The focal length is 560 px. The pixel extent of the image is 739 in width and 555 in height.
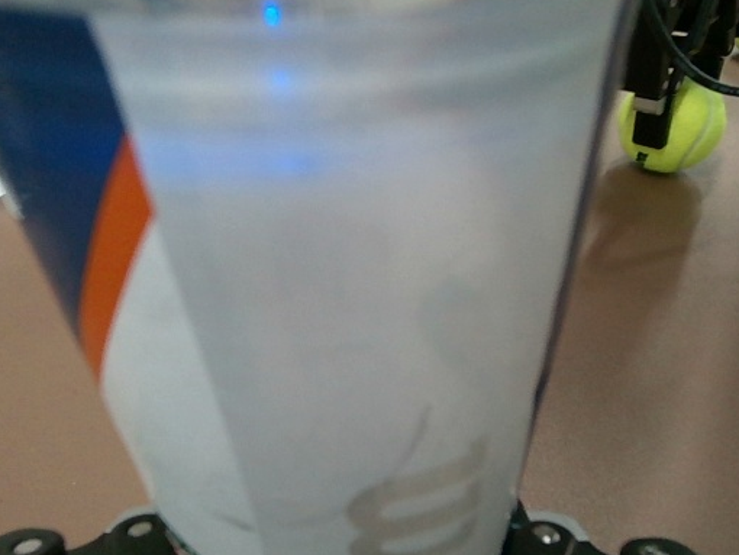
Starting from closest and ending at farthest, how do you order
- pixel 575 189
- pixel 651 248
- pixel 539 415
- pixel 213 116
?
pixel 213 116
pixel 575 189
pixel 539 415
pixel 651 248

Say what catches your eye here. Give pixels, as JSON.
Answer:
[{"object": "clear ball can", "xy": [347, 265]}]

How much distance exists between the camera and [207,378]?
0.079 m

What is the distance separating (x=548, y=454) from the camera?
23.2 cm

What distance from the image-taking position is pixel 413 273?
0.080 m

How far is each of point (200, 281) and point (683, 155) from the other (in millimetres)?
396

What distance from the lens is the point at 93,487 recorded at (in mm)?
238

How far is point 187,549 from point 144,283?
0.051 meters

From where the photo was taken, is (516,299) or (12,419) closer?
(516,299)

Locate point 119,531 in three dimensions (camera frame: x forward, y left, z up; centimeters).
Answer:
(11.3, 5.0, -5.1)

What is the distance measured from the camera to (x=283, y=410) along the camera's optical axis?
3.17 inches

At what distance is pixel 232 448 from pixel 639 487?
7.68 inches

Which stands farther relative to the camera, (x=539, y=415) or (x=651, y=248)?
(x=651, y=248)

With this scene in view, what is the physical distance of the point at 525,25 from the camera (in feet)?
0.271

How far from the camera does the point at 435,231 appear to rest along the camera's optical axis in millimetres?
81

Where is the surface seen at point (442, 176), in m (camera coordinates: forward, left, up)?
(0.079, -0.010, 0.014)

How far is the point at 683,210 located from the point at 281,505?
1.179 ft

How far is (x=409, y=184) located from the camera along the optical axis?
3.03 inches
